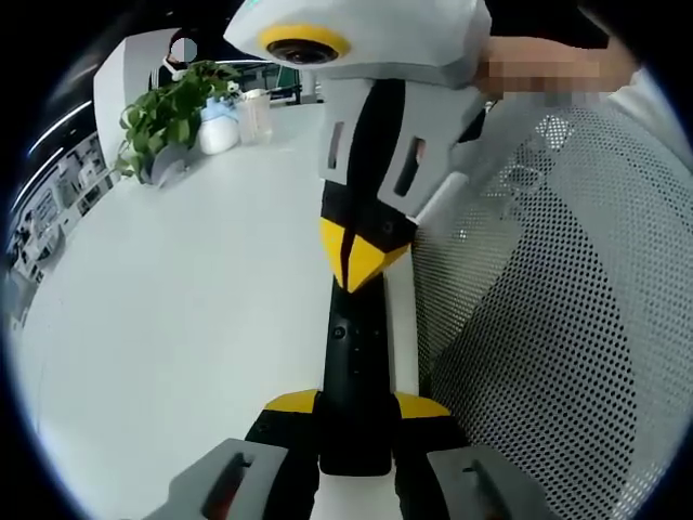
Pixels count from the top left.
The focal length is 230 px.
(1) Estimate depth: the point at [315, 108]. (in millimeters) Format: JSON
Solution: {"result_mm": 884}
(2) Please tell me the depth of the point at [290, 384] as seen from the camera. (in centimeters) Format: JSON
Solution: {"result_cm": 12.6}
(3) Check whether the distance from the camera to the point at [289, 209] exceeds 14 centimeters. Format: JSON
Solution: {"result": true}
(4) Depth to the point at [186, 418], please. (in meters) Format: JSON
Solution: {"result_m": 0.098}
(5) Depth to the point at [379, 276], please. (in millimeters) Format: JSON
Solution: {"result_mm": 176}
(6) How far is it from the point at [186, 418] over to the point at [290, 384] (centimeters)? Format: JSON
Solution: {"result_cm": 8.3}
